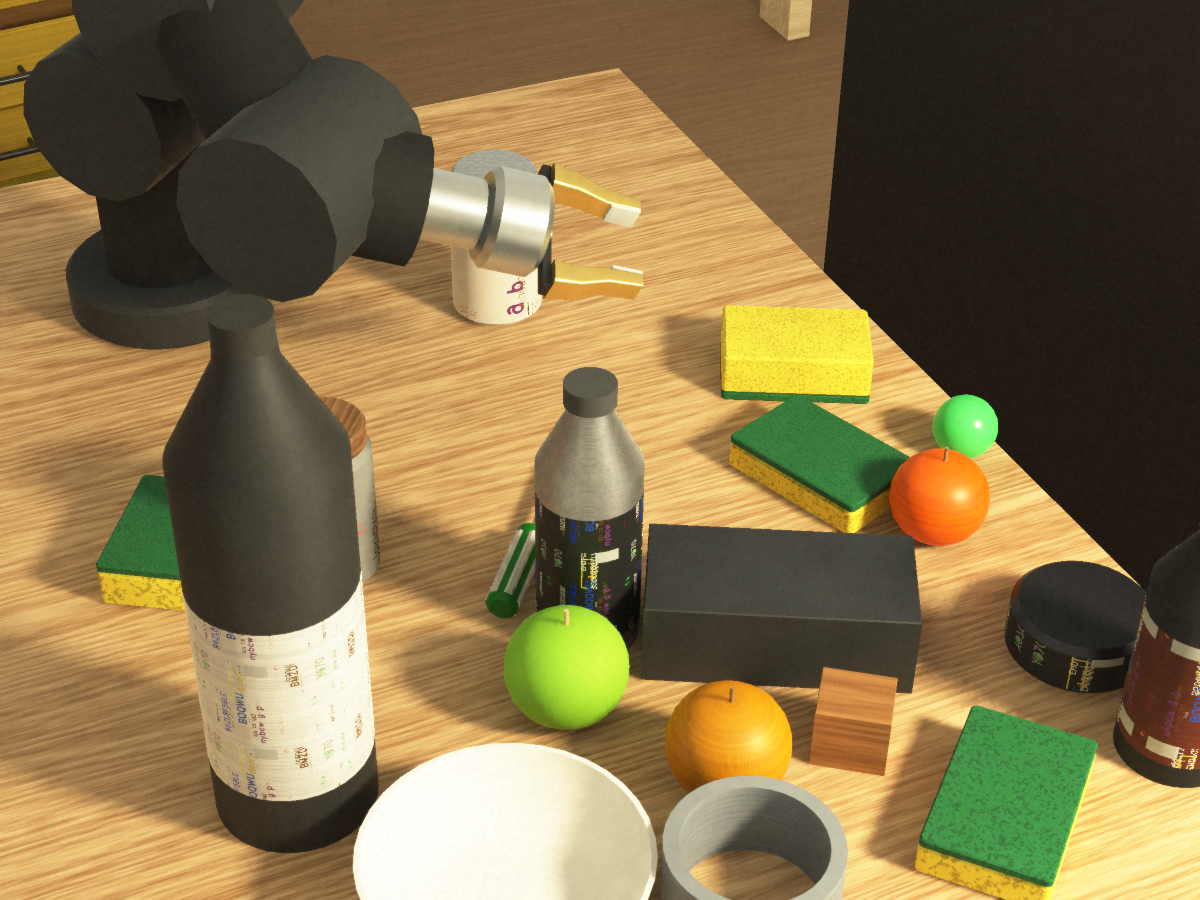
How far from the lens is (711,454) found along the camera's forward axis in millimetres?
1307

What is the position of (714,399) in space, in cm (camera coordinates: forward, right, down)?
(135.7, 8.0, -3.5)

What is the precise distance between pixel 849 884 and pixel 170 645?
42.2 cm

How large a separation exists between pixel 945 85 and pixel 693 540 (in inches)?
28.72

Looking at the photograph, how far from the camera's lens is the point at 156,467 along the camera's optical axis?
1289 millimetres

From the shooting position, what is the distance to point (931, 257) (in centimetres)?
181.7

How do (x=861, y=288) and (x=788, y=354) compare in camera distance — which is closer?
(x=788, y=354)

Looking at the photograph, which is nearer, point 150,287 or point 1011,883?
point 1011,883

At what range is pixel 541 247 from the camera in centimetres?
121.1

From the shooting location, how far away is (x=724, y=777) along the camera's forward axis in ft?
3.350

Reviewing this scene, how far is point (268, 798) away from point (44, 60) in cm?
55.5

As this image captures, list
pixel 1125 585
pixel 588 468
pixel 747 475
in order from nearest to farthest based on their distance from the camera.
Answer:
pixel 588 468, pixel 1125 585, pixel 747 475

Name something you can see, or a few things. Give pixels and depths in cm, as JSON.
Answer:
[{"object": "bottle", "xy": [272, 591], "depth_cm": 91.9}, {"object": "ball", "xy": [965, 425], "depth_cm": 127.8}]

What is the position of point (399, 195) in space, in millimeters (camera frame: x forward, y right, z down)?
(1170, -120, -152)

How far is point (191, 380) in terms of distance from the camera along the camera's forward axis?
136.8cm

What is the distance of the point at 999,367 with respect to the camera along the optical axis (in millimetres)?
1755

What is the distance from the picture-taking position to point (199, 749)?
108.7 cm

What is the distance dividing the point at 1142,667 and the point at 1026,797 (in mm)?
95
